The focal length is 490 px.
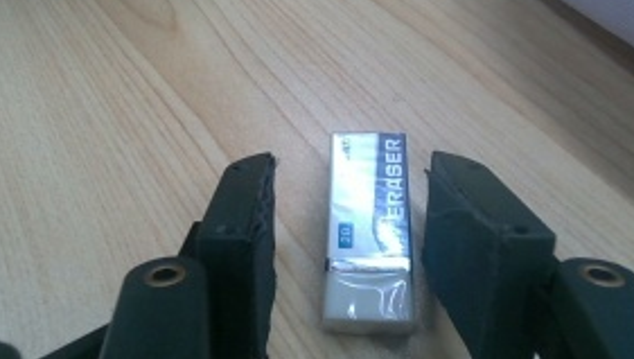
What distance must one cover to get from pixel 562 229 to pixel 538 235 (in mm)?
51

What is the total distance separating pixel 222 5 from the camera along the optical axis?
0.512 ft

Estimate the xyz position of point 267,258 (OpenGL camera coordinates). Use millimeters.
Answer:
(-8, -13, -82)

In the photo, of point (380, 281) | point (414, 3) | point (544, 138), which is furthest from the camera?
point (414, 3)

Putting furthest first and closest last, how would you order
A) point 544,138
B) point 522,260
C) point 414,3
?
point 414,3 → point 544,138 → point 522,260

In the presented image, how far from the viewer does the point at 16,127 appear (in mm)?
137

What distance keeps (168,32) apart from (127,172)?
0.167 feet

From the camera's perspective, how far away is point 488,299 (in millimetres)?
70

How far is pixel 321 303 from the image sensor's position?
0.106 metres

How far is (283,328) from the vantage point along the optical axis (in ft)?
0.342

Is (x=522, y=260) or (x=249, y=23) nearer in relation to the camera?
(x=522, y=260)

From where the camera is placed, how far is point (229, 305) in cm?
7.2

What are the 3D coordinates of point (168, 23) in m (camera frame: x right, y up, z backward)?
(-0.047, 0.050, -0.153)

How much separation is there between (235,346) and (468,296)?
0.118ft

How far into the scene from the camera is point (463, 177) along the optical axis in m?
0.084

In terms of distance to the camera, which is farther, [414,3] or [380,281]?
[414,3]

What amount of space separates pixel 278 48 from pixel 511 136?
7.0 cm

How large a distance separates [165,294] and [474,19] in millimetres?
122

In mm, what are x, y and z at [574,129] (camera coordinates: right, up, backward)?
(65, 13, -123)

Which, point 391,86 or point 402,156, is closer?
point 402,156

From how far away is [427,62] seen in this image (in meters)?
0.138

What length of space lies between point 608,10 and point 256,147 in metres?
0.093

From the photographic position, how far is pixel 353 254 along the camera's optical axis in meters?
0.100
